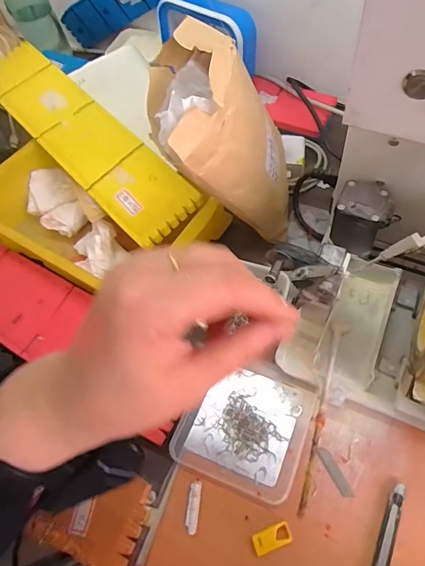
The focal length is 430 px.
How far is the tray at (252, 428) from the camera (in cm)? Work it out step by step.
Endpoints: (180, 419), (296, 473)
True span ≈ 11.5 cm
Span in the image = √((296 - 180)² + (473 - 419)²) = 128 px
Distance from the camera = focal length · true span / span in the image = 430 · 11.5 / 128 = 38.6 cm
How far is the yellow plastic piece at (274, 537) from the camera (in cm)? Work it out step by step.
Endpoints: (252, 548), (290, 530)
True span ≈ 3.2 cm
Span in the image = √((290 - 252)² + (548 - 530)²) = 42 px
Distance from the camera = focal length · true span / span in the image = 430 · 3.2 / 42 = 32.8 cm
